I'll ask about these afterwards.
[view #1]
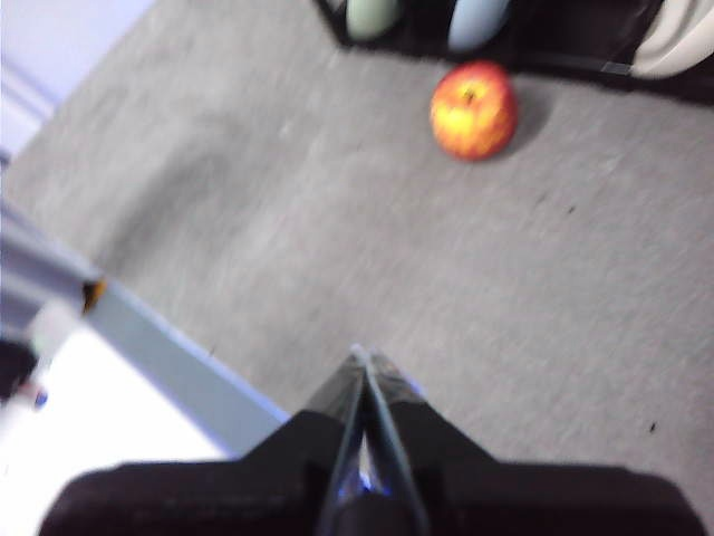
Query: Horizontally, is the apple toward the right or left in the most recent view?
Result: right
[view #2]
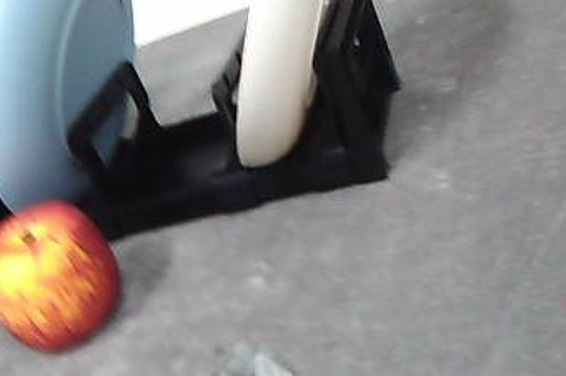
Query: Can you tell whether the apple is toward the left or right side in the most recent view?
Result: left
